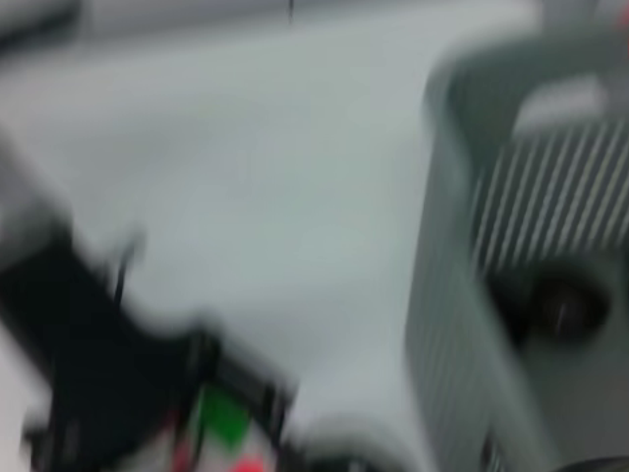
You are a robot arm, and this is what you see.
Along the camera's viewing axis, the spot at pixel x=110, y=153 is 0.586m out.
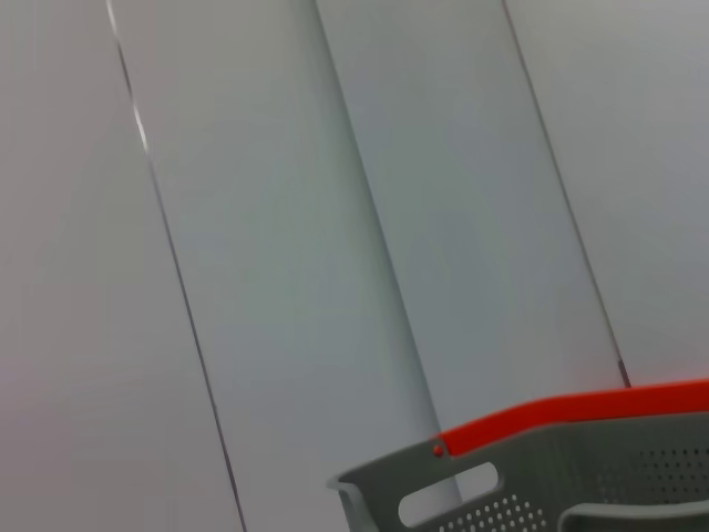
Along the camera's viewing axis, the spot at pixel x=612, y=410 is 0.594m out.
